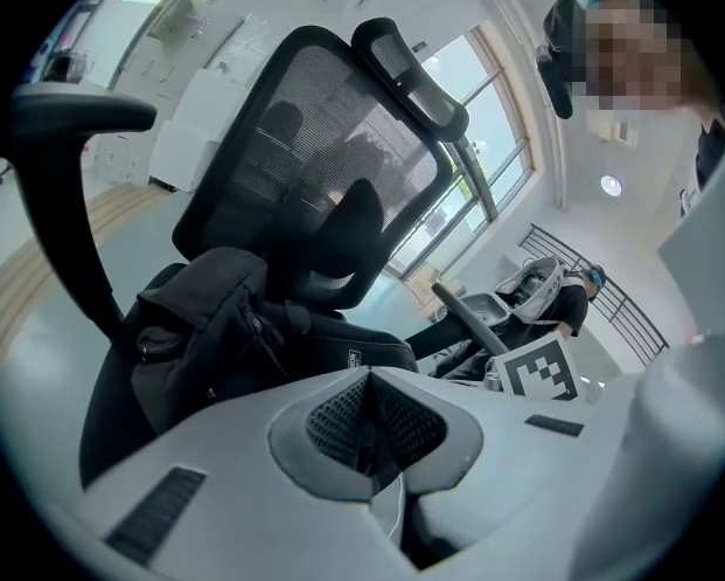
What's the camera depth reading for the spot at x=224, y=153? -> 0.21 m
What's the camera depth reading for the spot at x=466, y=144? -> 2.06 m
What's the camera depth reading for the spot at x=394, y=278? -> 3.42 m
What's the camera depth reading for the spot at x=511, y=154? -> 2.36 m
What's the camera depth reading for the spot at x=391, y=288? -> 3.15 m
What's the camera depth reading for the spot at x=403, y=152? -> 0.34 m
